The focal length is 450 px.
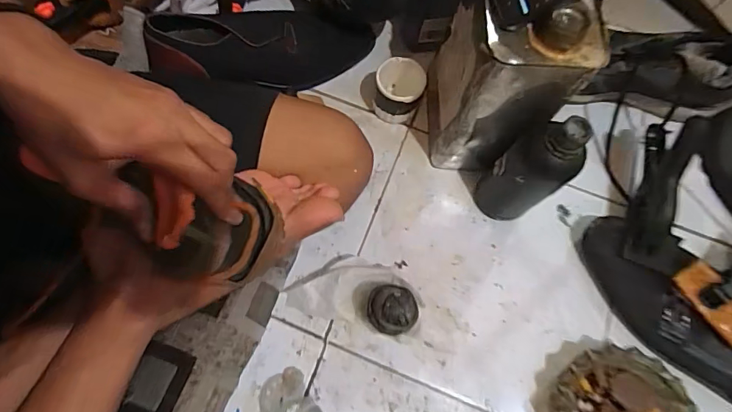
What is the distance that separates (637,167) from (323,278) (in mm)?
467

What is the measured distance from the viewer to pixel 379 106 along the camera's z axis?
0.597m

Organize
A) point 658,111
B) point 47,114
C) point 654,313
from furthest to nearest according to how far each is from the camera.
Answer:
point 658,111 → point 654,313 → point 47,114

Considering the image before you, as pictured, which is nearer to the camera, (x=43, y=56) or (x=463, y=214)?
(x=43, y=56)

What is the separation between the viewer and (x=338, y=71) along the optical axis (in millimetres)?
634

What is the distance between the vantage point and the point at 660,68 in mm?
571

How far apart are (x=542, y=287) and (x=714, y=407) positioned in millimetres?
209

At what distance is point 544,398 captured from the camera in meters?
0.526

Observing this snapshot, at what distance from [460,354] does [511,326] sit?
0.070m

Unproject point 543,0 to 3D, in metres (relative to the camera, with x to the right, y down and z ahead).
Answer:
(0.149, -0.174, 0.383)

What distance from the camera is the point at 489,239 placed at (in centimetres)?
58.1

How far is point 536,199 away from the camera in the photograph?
520mm

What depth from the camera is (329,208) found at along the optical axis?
0.397 meters

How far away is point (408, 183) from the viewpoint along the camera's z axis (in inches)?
23.46

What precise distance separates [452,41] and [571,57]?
0.201 metres

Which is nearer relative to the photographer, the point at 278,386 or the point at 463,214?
the point at 278,386

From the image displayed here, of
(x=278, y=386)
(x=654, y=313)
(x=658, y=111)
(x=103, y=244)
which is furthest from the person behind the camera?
(x=658, y=111)

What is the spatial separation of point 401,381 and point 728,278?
1.248 ft

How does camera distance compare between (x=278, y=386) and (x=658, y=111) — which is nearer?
(x=278, y=386)

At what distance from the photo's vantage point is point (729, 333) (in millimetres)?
530

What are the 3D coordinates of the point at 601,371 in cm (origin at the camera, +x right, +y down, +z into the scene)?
(24.7, 17.3, 50.3)

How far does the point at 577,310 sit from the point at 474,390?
6.13 inches

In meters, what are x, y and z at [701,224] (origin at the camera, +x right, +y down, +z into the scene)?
(0.427, 0.022, 0.609)
